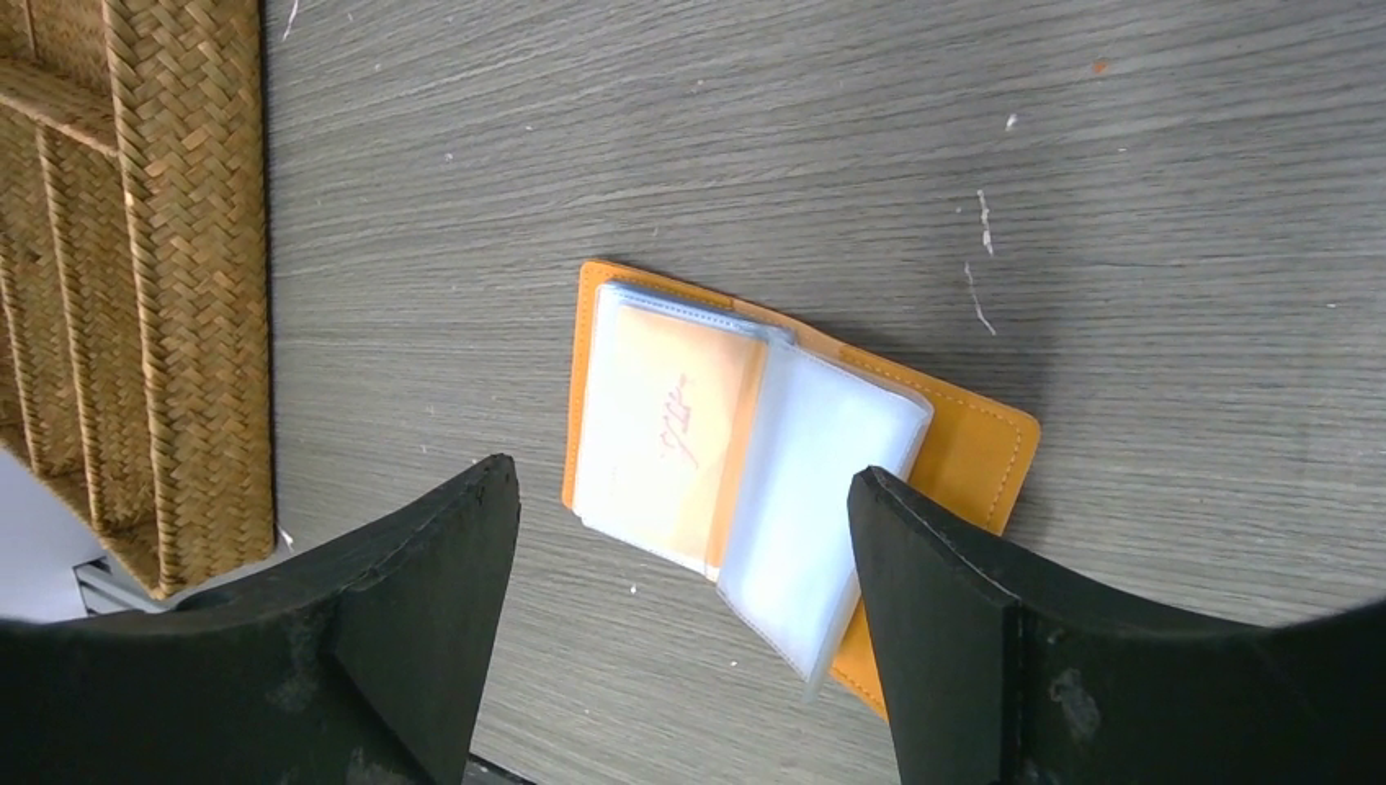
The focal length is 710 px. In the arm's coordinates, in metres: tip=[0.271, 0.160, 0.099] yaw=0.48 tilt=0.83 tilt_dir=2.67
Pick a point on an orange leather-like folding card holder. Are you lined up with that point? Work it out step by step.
Orange leather-like folding card holder: pixel (984, 434)
Spot straight below the gripper: (814, 406)
Gap right in the picture ≈ 0.047 m
Gap up in the picture ≈ -0.001 m
Picture right, in the arm's axes = (cos(yaw), sin(yaw)) = (cos(0.48), sin(0.48)) = (0.887, 0.462)
Picture up, in the arm's axes = (-sin(yaw), cos(yaw)) = (-0.462, 0.887)
Move = gap right · picture right + gap up · picture up = 0.047 · (0.887, 0.462) + (-0.001) · (-0.462, 0.887) = (0.042, 0.021) m
New position = tip + move = (0.271, 0.160) + (0.042, 0.021) = (0.313, 0.181) m
Length of the move = √(0.042² + 0.021²) = 0.047 m
Lined up (within 0.02 m)? 0.047 ≥ 0.02, so no
